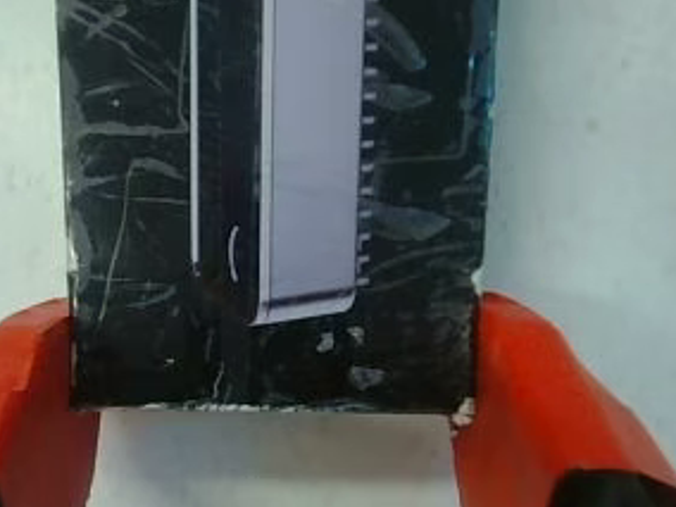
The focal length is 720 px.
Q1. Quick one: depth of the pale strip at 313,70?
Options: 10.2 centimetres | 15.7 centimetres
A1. 10.2 centimetres

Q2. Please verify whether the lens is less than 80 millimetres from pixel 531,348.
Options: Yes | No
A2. No

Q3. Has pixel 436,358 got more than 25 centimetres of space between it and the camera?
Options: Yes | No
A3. No

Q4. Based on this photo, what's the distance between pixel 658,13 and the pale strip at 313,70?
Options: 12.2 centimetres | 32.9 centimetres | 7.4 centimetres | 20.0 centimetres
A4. 7.4 centimetres

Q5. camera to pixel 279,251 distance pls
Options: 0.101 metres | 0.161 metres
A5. 0.101 metres

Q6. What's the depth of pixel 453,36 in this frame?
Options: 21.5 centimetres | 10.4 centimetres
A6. 10.4 centimetres

